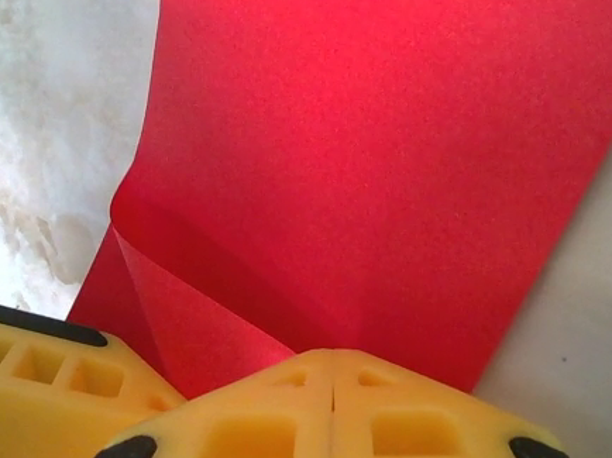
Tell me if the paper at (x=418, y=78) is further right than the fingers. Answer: yes
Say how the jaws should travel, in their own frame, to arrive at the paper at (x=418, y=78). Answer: right by 0.5 inches, up by 1.9 inches, forward by 0.5 inches
